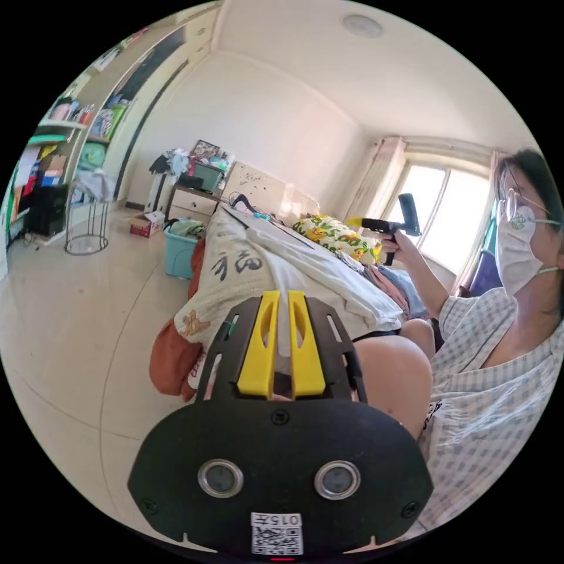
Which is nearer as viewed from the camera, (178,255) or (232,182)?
(178,255)

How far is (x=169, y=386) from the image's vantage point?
0.312m

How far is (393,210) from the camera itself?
7.889 feet

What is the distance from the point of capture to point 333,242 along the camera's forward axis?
6.472 ft

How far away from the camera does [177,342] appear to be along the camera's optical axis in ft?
0.968

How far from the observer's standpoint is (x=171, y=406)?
40.8 cm

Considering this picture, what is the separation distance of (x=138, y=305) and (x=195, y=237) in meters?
0.618

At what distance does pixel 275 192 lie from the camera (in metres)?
2.596

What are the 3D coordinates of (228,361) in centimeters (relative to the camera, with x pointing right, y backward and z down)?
(-2.6, -7.0, 3.4)

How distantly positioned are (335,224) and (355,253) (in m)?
0.680

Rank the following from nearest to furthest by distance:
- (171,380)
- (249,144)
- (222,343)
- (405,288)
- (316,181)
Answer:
(222,343) → (171,380) → (405,288) → (249,144) → (316,181)

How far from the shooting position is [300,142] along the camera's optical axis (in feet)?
7.466

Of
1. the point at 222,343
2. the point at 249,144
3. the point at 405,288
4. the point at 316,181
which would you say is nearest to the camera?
the point at 222,343

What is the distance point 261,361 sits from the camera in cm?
7.2

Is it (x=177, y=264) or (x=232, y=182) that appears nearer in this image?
(x=177, y=264)

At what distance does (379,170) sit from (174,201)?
3.362 metres

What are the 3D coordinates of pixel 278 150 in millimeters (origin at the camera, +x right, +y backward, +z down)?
(-100, -2259, -2373)

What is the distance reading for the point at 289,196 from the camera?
8.975ft

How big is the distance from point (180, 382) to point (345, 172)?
3977 mm

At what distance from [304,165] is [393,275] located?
9.053ft

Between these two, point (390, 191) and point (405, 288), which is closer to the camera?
point (405, 288)

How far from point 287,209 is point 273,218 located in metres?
0.615

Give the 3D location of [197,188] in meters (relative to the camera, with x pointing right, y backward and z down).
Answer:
(-1.158, -1.778, -1.320)
